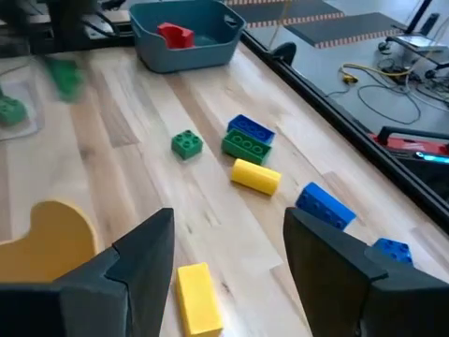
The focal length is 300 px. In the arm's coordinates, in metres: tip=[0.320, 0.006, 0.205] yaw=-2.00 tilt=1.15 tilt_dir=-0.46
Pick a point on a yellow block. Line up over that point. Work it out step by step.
Yellow block: pixel (199, 312)
Spot straight below the gripper: below the image
Offset right in the image ≈ 0.005 m
Offset up in the image ≈ 0.034 m
Image right, in the arm's axes = (cos(yaw), sin(yaw)) = (cos(-2.00), sin(-2.00)) = (-0.416, -0.909)
Image up, in the arm's axes = (-sin(yaw), cos(yaw)) = (0.909, -0.416)
Move = offset right × image right + offset up × image up = 0.005 × (-0.416, -0.909) + 0.034 × (0.909, -0.416) = (0.029, -0.019) m
Target = tip + move = (0.320, 0.006) + (0.029, -0.019) = (0.349, -0.013) m
Length of the move = √(0.029² + (-0.019)²) = 0.035 m
Already lined up (within 0.02 m)? 0.035 ≥ 0.02, so no
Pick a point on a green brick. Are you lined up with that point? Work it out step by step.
Green brick: pixel (241, 145)
Spot straight below the gripper: below the image
Offset right in the image ≈ 0.067 m
Offset up in the image ≈ 0.272 m
Image right, in the arm's axes = (cos(yaw), sin(yaw)) = (cos(-2.00), sin(-2.00)) = (-0.416, -0.909)
Image up, in the arm's axes = (-sin(yaw), cos(yaw)) = (0.909, -0.416)
Move = offset right × image right + offset up × image up = 0.067 × (-0.416, -0.909) + 0.272 × (0.909, -0.416) = (0.219, -0.174) m
Target = tip + move = (0.320, 0.006) + (0.219, -0.174) = (0.539, -0.168) m
Length of the move = √(0.219² + (-0.174)²) = 0.280 m
Lined up (within 0.02 m)? 0.280 ≥ 0.02, so no
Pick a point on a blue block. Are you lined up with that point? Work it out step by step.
Blue block: pixel (316, 201)
Spot straight below the gripper: below the image
Offset right in the image ≈ 0.146 m
Offset up in the image ≈ 0.167 m
Image right, in the arm's axes = (cos(yaw), sin(yaw)) = (cos(-2.00), sin(-2.00)) = (-0.416, -0.909)
Image up, in the arm's axes = (-sin(yaw), cos(yaw)) = (0.909, -0.416)
Move = offset right × image right + offset up × image up = 0.146 × (-0.416, -0.909) + 0.167 × (0.909, -0.416) = (0.091, -0.202) m
Target = tip + move = (0.320, 0.006) + (0.091, -0.202) = (0.411, -0.196) m
Length of the move = √(0.091² + (-0.202)²) = 0.222 m
Lined up (within 0.02 m)? 0.222 ≥ 0.02, so no
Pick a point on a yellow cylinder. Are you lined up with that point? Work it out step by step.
Yellow cylinder: pixel (252, 174)
Spot straight below the gripper: below the image
Offset right in the image ≈ 0.072 m
Offset up in the image ≈ 0.207 m
Image right, in the arm's axes = (cos(yaw), sin(yaw)) = (cos(-2.00), sin(-2.00)) = (-0.416, -0.909)
Image up, in the arm's axes = (-sin(yaw), cos(yaw)) = (0.909, -0.416)
Move = offset right × image right + offset up × image up = 0.072 × (-0.416, -0.909) + 0.207 × (0.909, -0.416) = (0.158, -0.152) m
Target = tip + move = (0.320, 0.006) + (0.158, -0.152) = (0.478, -0.146) m
Length of the move = √(0.158² + (-0.152)²) = 0.219 m
Lined up (within 0.02 m)? 0.219 ≥ 0.02, so no
